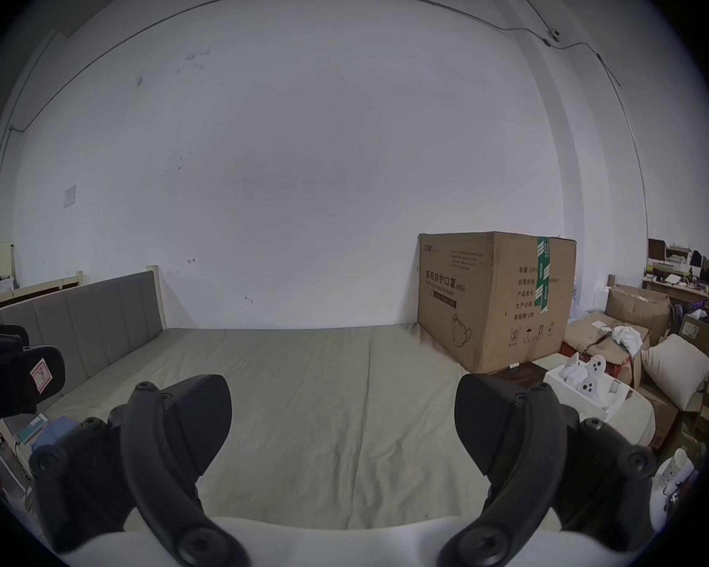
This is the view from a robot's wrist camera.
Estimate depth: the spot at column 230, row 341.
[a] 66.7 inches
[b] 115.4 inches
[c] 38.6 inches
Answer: c
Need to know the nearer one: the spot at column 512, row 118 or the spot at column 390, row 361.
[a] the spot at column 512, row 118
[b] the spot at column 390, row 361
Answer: b
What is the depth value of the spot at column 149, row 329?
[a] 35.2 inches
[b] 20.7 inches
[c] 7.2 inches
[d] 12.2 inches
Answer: a
